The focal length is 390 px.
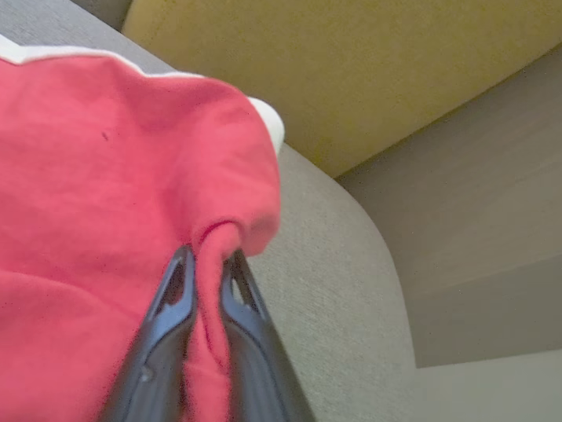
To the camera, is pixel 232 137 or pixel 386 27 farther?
pixel 386 27

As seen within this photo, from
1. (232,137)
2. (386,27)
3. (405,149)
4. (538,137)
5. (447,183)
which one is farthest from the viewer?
(405,149)

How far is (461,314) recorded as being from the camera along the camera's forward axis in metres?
0.43

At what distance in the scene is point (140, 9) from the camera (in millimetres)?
342

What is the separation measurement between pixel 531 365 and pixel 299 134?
0.42 meters

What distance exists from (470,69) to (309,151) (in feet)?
0.53

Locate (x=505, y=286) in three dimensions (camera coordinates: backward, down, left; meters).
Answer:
(-0.372, 0.066, -0.191)

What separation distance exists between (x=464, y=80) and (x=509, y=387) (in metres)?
0.40

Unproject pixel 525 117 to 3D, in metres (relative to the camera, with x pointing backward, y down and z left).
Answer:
(-0.383, -0.081, -0.210)

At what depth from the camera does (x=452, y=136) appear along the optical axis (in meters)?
0.43

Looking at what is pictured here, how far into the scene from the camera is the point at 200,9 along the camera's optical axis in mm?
318

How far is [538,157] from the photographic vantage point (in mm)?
363

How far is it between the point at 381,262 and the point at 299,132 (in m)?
0.16

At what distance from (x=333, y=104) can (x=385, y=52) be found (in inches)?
2.59

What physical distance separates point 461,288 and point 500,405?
27.2cm

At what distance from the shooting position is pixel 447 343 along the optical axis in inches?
19.98

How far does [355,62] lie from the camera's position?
357 mm

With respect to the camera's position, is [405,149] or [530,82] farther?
[405,149]

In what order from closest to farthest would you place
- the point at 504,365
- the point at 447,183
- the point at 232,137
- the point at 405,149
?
the point at 232,137 → the point at 447,183 → the point at 405,149 → the point at 504,365

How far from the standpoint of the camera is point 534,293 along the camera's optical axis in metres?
0.38

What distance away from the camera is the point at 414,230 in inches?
16.65

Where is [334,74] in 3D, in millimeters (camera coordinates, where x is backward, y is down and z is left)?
(-367, -122, -46)
